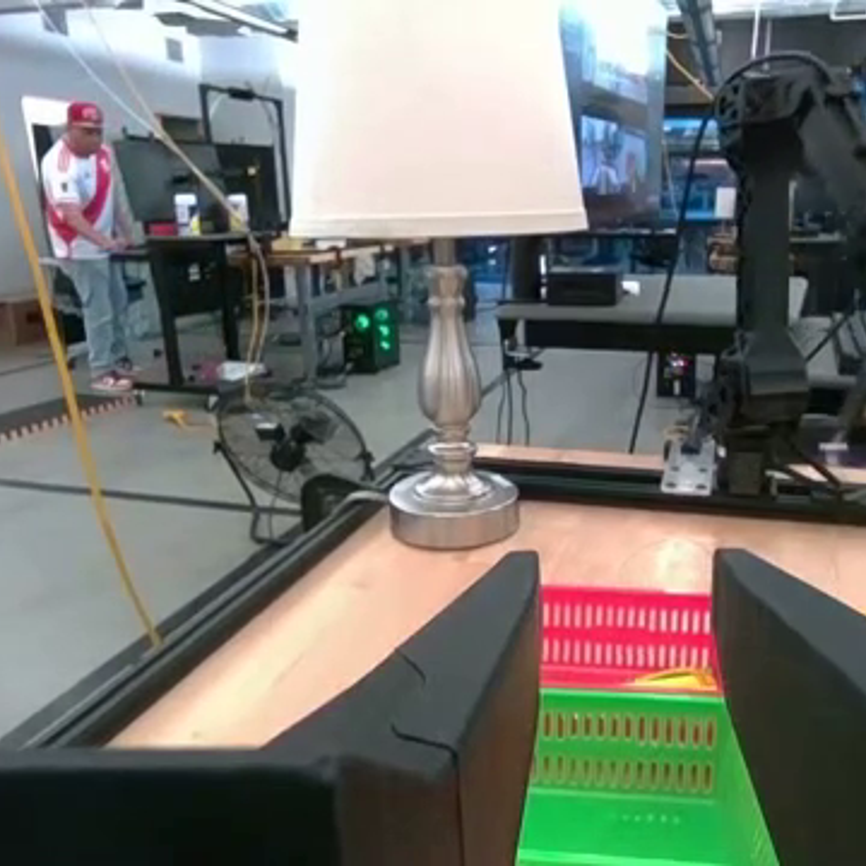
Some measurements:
**Question:** In a vertically flipped version of this photo, is the green basket at <643, 797> on the left or right?
Options: right | left
**Answer:** right

**Question:** If the robot turns its camera a little to the right, does the red basket at <621, 633> move toward the middle of the view?
Options: no | yes
**Answer:** yes

